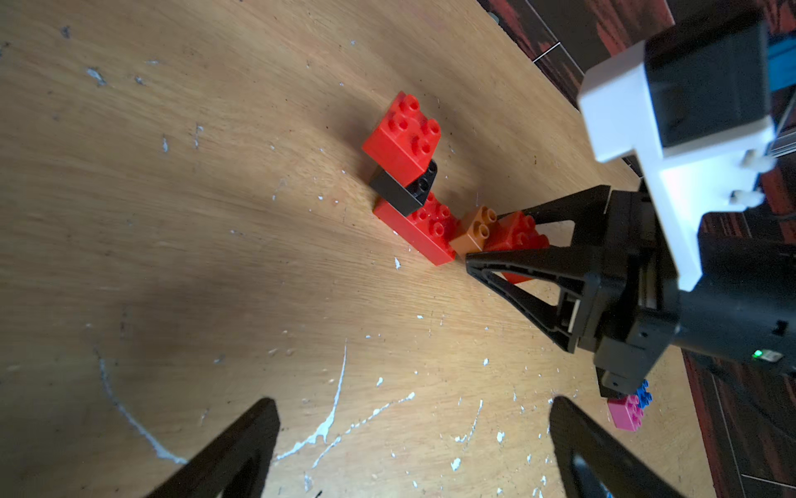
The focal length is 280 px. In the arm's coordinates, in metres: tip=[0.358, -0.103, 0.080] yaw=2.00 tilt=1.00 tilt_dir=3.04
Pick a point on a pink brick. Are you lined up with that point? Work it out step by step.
Pink brick: at (627, 411)
Spot straight below the gripper: (323, 391)
Offset right in the image ≈ 0.363 m
Offset up in the image ≈ -0.041 m
Image right, in the arm's axes = (cos(yaw), sin(yaw)) = (cos(2.00), sin(2.00)) = (-0.416, 0.909)
Image up, in the arm's axes = (-sin(yaw), cos(yaw)) = (-0.909, -0.416)
Move = offset right × image right + offset up × image up = 0.363 × (-0.416, 0.909) + (-0.041) × (-0.909, -0.416) = (-0.114, 0.347) m
New position = tip + move = (0.358, -0.103) + (-0.114, 0.347) = (0.244, 0.244) m
Distance to move = √((-0.114)² + 0.347²) = 0.365 m
Lined up (within 0.02 m)? 0.365 ≥ 0.02, so no
